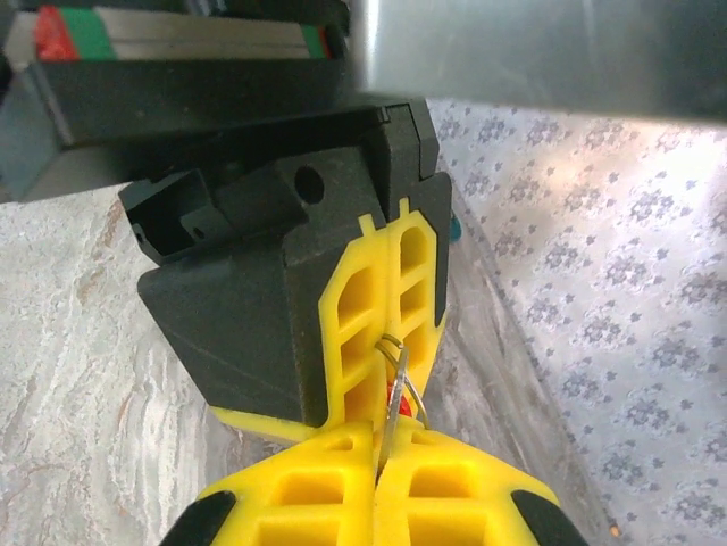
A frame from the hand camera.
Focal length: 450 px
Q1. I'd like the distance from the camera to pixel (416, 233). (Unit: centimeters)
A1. Its depth is about 9.9 centimeters.

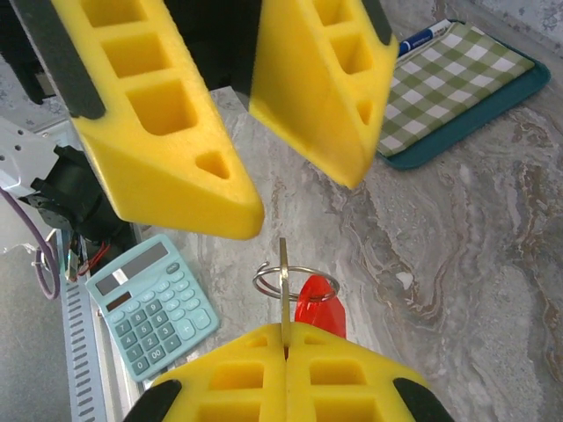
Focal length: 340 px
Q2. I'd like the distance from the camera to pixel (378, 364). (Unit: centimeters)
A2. Its depth is about 6.7 centimeters.

